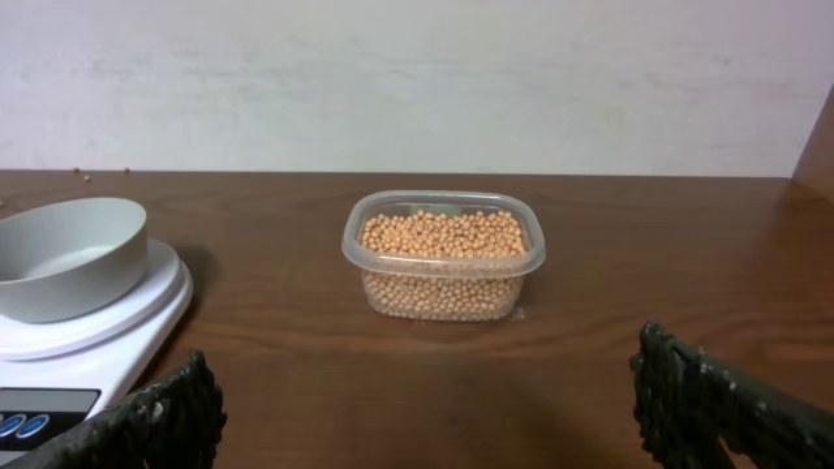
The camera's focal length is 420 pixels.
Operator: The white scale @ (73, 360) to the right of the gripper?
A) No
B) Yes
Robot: A)
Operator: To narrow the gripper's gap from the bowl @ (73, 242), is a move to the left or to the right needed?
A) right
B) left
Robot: B)
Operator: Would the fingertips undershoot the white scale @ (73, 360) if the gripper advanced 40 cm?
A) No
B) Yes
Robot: A)
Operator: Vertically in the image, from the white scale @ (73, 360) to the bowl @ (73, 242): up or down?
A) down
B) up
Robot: B)
